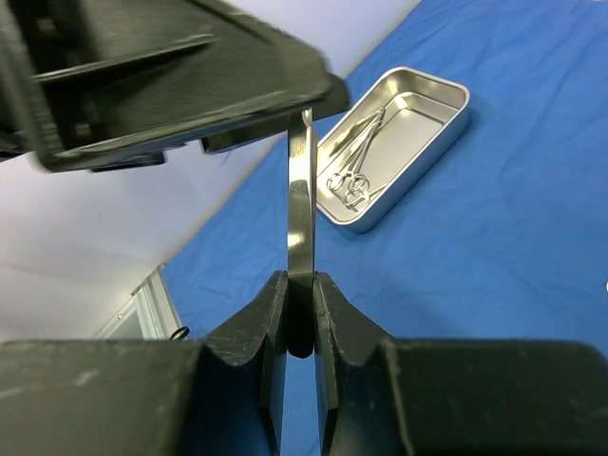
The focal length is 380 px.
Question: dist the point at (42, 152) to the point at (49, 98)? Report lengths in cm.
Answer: Close to 1.5 cm.

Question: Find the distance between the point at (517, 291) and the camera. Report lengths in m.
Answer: I'd say 0.366 m.

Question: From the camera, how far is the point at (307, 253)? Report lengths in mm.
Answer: Estimated at 132 mm.

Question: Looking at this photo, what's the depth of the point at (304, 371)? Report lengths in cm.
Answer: About 45.1 cm.

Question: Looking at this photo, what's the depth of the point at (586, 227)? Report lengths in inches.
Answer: 14.1 in or so.

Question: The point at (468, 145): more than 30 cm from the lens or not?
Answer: Yes

